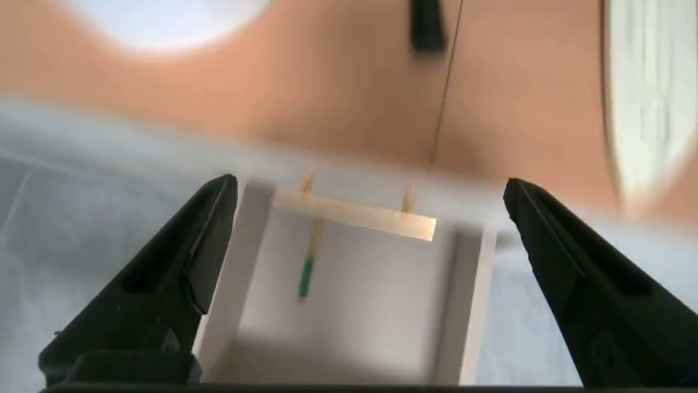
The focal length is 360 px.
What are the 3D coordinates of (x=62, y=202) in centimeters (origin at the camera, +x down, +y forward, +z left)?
(2.1, 95.2, 76.6)

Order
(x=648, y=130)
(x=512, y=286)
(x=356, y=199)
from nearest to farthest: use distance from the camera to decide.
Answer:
(x=648, y=130), (x=356, y=199), (x=512, y=286)

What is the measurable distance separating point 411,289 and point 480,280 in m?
0.142

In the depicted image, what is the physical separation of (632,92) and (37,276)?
1.271 metres

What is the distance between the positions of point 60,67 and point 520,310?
91.2 centimetres

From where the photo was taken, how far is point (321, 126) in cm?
18.0

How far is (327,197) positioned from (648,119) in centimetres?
20.7

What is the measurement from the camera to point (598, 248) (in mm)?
87

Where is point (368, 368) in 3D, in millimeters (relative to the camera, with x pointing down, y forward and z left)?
(259, 530, -31)

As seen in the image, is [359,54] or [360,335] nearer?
[359,54]

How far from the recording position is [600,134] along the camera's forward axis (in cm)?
17.4

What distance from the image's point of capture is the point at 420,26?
7.08 inches

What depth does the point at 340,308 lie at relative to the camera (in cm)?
53.6

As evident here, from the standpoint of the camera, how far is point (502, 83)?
18.1cm

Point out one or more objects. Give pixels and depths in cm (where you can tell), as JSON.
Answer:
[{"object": "wooden chopstick", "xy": [309, 268], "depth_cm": 54.6}, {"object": "open drawer", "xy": [469, 295]}]

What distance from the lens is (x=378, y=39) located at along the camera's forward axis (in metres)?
0.188

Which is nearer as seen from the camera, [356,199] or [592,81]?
[592,81]

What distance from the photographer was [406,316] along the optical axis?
52.6cm
